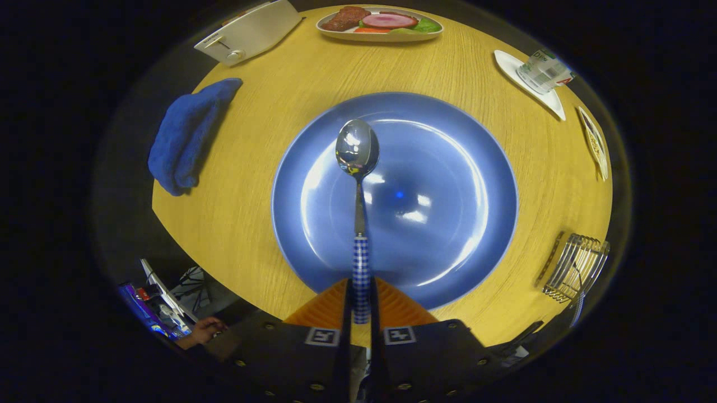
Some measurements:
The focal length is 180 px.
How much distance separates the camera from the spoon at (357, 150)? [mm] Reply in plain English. The spoon at (357, 150) has a depth from the camera of 138 mm.
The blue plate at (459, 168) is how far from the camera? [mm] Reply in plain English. The camera sees the blue plate at (459, 168) at a depth of 140 mm.
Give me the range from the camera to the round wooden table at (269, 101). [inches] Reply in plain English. Along the camera's viewing axis, the round wooden table at (269, 101) is 6.5 in out.
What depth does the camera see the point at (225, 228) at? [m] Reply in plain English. The point at (225, 228) sits 0.185 m from the camera.
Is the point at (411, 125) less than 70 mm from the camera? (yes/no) no
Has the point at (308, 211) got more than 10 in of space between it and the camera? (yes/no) no
